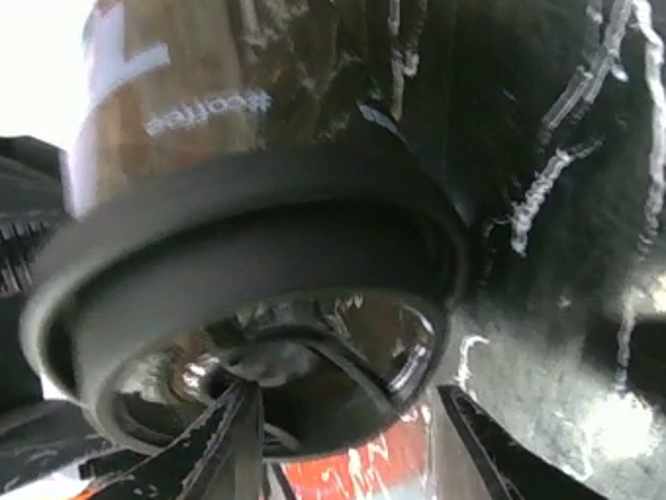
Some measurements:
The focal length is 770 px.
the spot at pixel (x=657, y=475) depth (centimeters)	12
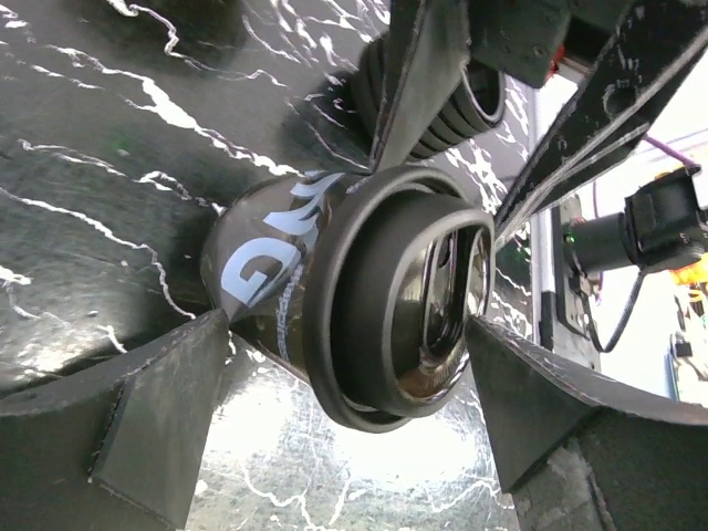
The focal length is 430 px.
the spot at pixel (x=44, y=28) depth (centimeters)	17
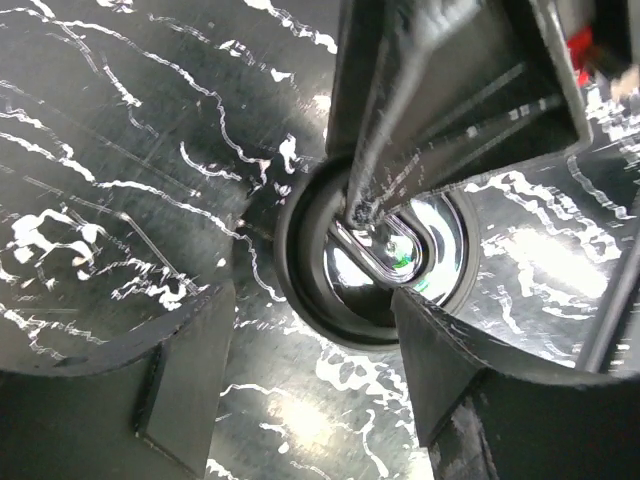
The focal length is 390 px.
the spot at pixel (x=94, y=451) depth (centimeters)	6
